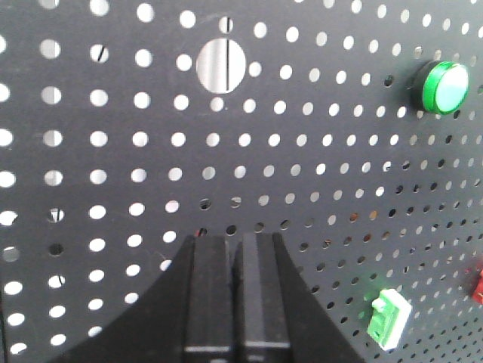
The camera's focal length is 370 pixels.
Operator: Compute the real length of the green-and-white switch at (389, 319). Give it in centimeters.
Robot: About 3.9 centimeters
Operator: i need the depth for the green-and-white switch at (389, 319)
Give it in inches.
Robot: About 9.7 inches
